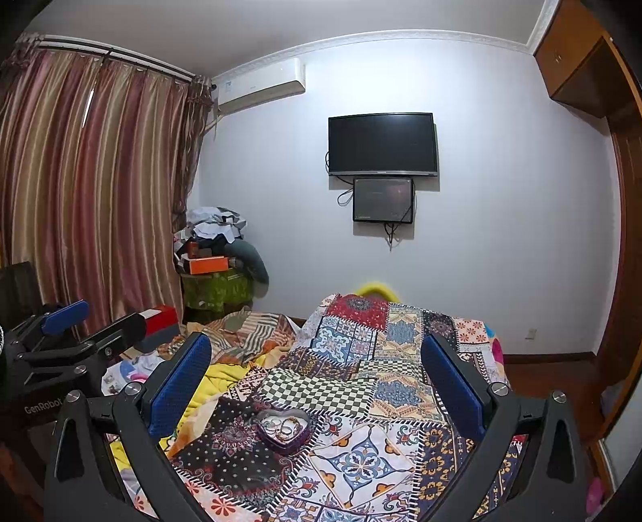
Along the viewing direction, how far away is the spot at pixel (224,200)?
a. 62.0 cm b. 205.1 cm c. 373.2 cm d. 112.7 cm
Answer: b.
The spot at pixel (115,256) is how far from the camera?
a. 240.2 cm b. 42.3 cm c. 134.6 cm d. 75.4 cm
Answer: c.
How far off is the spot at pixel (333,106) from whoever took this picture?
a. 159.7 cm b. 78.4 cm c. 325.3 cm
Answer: a.
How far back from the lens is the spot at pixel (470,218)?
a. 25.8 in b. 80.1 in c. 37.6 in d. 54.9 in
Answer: d.
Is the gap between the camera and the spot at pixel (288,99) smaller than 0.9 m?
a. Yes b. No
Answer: b.
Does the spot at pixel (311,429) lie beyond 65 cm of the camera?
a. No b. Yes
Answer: a.
